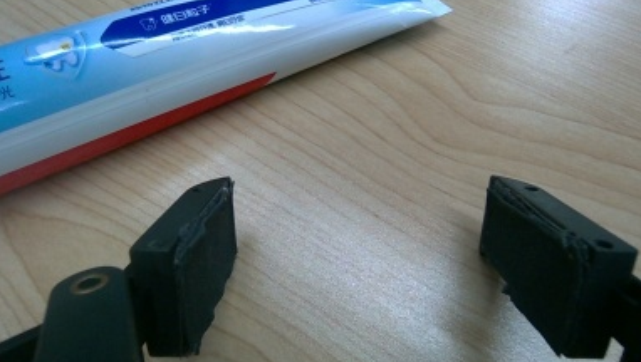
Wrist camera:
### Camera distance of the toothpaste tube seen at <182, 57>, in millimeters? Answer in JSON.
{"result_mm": 110}

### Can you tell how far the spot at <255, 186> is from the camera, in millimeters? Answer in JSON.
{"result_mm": 116}

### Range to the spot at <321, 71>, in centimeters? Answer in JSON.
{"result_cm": 14.0}

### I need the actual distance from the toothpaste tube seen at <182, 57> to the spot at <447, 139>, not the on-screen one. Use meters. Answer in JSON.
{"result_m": 0.089}

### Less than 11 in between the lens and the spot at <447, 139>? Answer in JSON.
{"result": true}

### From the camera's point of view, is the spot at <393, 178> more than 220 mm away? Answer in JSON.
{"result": false}

